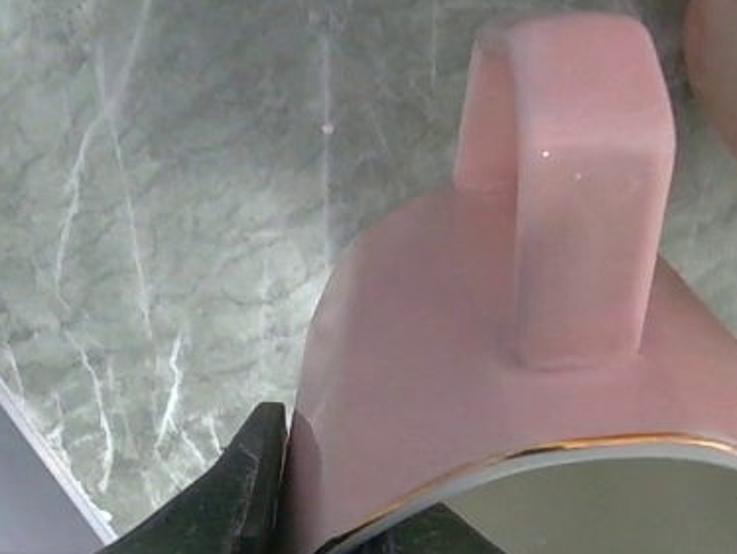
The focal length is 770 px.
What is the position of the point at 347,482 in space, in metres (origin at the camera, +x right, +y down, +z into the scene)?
(-0.002, 0.024, 0.090)

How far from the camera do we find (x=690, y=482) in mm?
132

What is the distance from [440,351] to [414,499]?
21mm

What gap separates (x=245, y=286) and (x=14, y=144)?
0.225 ft

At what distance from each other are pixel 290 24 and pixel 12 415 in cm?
16.4

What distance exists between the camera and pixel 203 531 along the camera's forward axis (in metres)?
0.085

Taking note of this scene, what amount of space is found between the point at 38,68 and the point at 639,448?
0.162m

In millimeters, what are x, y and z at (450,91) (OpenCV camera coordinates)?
(18, -42, 179)

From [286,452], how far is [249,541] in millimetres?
34

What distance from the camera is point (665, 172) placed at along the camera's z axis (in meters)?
0.080

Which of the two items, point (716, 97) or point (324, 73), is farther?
point (324, 73)

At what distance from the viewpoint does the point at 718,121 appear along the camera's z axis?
0.155 metres

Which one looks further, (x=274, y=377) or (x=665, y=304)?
(x=274, y=377)

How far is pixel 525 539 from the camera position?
148 millimetres

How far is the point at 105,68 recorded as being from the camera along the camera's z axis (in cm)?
18.2

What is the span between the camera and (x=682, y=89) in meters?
0.176

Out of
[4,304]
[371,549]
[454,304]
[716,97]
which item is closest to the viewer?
[371,549]

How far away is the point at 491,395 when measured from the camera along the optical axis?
0.089 meters

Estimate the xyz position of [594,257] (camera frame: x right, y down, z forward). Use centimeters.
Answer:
(2.4, -0.2, 8.3)

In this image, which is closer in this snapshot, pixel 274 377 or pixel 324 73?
pixel 324 73

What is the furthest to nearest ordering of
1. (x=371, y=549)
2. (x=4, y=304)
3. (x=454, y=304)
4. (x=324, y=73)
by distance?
1. (x=4, y=304)
2. (x=324, y=73)
3. (x=454, y=304)
4. (x=371, y=549)

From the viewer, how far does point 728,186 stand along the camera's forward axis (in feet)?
0.607

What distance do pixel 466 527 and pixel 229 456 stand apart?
0.130ft
